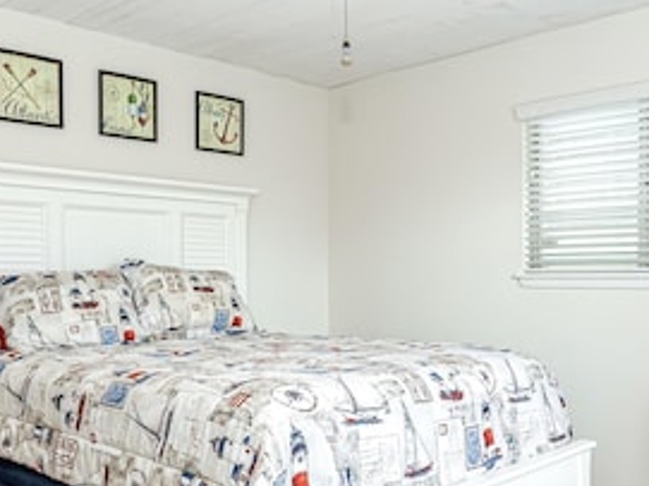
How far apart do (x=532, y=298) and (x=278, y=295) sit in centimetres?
164

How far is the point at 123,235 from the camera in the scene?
158 inches

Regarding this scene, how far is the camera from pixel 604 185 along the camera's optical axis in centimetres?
371

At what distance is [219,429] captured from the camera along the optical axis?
1.92 m

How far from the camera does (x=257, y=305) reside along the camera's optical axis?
4667 millimetres

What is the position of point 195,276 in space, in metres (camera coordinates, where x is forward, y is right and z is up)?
(3.91, -0.65, -0.18)

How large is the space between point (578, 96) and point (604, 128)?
0.20m

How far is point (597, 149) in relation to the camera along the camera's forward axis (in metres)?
3.75

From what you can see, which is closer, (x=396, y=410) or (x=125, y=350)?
(x=396, y=410)

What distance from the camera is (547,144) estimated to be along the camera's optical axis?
3.96m

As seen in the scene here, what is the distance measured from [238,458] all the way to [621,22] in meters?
2.91

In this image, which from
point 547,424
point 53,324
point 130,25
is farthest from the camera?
point 130,25

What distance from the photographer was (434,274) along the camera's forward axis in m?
4.44

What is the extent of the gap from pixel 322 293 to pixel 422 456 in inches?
116

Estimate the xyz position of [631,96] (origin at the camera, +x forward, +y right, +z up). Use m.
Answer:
(3.58, 1.45, 0.68)

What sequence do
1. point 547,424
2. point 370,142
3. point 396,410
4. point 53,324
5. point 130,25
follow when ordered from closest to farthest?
point 396,410 → point 547,424 → point 53,324 → point 130,25 → point 370,142

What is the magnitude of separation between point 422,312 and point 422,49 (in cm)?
150

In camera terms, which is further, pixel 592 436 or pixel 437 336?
pixel 437 336

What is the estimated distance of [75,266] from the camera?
12.5 feet

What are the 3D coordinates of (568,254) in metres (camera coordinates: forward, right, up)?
(3.84, 1.26, -0.07)

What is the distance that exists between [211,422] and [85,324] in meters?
1.59

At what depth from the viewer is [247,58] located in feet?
14.8

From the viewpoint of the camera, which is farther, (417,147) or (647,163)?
(417,147)
